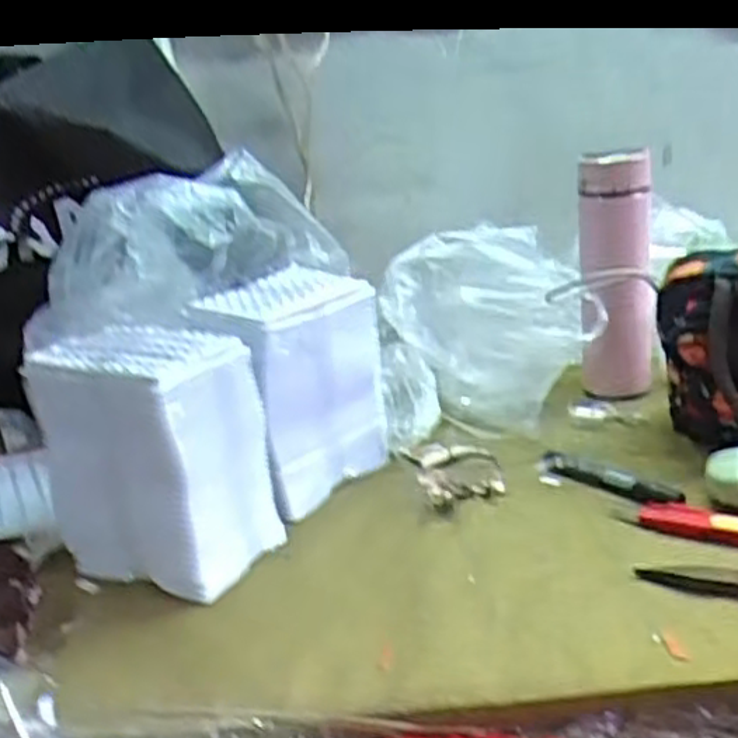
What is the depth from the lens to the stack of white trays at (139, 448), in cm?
65.4
